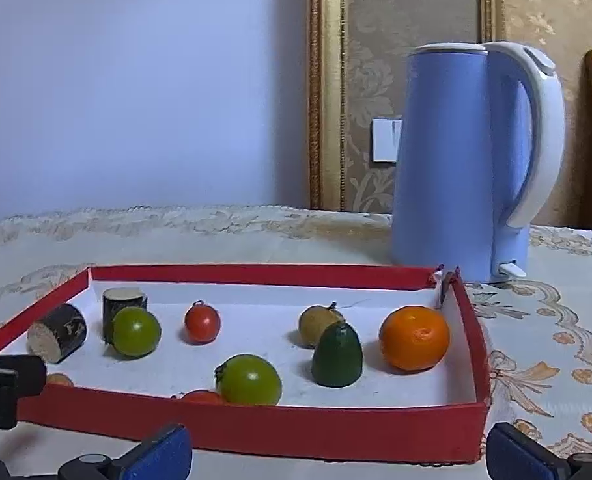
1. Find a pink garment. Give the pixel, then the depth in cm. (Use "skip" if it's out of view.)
skip
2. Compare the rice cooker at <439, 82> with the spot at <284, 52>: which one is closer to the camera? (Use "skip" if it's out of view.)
skip
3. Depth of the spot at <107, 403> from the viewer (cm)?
22.5
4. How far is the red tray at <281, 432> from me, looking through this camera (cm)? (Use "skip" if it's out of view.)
21.3
